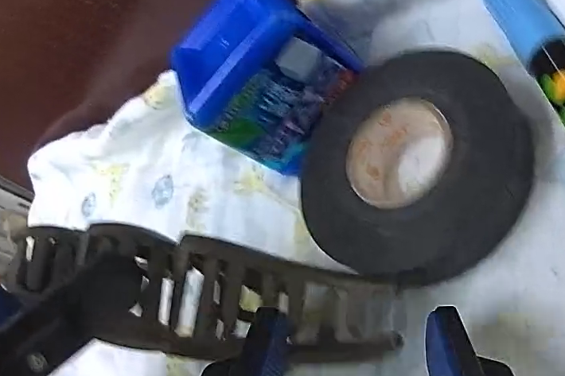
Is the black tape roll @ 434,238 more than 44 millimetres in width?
yes
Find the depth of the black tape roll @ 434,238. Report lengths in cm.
12.8
